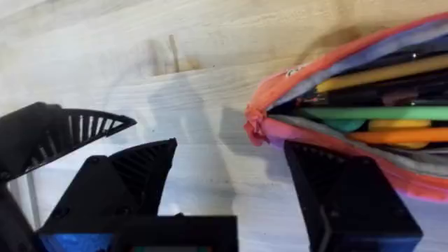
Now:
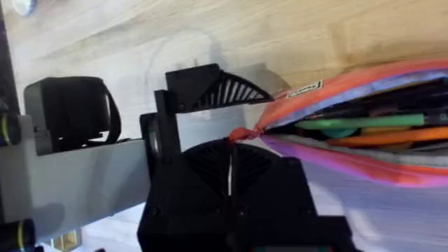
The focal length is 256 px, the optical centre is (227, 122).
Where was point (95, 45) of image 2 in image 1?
[48, 14]
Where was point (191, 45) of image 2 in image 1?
[166, 18]
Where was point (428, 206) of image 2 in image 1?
[434, 210]
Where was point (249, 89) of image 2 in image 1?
moved
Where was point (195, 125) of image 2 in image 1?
[172, 114]
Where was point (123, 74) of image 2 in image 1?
[84, 51]
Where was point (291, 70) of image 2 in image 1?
[286, 52]
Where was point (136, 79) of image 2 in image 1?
[100, 57]
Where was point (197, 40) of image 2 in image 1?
[173, 12]
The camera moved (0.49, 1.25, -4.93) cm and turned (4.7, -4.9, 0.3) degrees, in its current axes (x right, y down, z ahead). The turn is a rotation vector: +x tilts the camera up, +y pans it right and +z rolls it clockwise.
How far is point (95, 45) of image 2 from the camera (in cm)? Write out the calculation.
Match in image 1: (48, 14)
Lens distortion: small
Without the rotation = (48, 14) rotated by (-4.7, 4.9, -0.3) degrees = (83, 44)
Shift in x = 83 − 95 = -12 px
Pixels from centre = 83 − 227 = -144 px
Depth = (focal length × move right − pixels from centre × move ahead) / shift = (256 × 0.49 − (-144) × (-4.93)) / (-12) = (125.44 − 709.92) / (-12) = -584.48 / (-12) = 48.7 cm
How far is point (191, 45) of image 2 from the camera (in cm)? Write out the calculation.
Match in image 1: (166, 18)
Lens distortion: small
Without the rotation = (166, 18) rotated by (-4.7, 4.9, -0.3) degrees = (190, 43)
Shift in y = 43 − 45 = -2 px, too small to triangulate
Depth ≈ 37.4 cm
